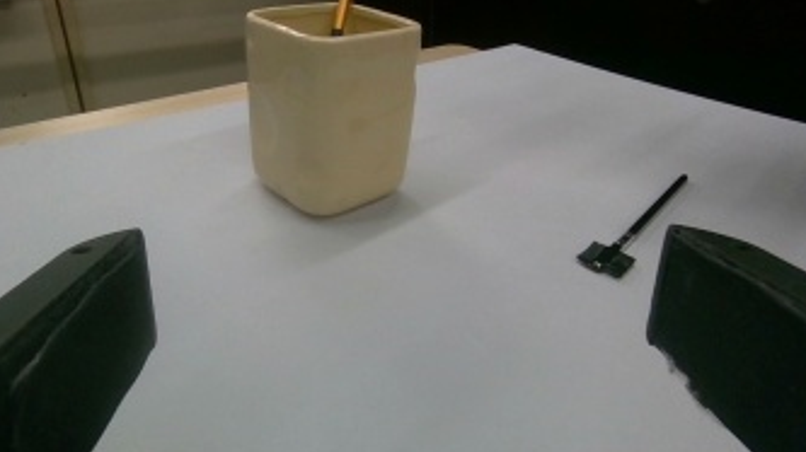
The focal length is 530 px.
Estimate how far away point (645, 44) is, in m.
1.067
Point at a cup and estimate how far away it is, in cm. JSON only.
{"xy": [332, 85], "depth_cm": 26.8}
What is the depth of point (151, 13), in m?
1.430
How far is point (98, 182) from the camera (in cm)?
34.1
